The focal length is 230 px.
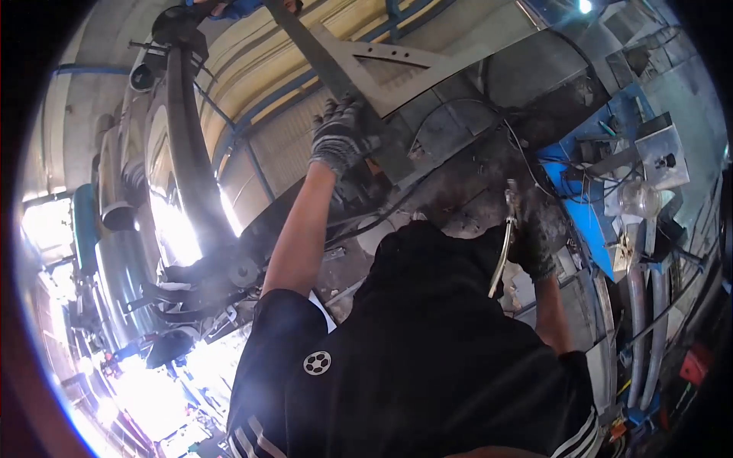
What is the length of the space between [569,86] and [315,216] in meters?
1.594

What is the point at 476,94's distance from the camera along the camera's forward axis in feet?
3.635

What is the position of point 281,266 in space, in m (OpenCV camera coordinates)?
(-0.155, 0.068, 0.336)

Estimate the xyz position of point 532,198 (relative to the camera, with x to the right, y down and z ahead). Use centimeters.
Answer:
(91.0, -14.5, 118.4)

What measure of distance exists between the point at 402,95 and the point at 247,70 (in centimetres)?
231.1

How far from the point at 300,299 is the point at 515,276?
1.359 meters

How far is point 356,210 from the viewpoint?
58.16 inches

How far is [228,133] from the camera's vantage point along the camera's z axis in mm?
1055

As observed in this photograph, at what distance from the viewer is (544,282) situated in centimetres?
38.9

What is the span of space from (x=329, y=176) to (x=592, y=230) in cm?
116.1

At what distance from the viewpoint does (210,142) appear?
92.8 centimetres

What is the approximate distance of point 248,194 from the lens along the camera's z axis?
123.7cm

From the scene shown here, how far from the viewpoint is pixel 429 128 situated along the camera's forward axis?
1256 millimetres

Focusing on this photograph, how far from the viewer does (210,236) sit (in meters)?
0.503

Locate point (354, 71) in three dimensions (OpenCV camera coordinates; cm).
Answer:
(-6.1, -35.0, 45.6)

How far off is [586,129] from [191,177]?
1.467m

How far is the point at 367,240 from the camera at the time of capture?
60.16 inches

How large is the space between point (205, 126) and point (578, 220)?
199.7 centimetres
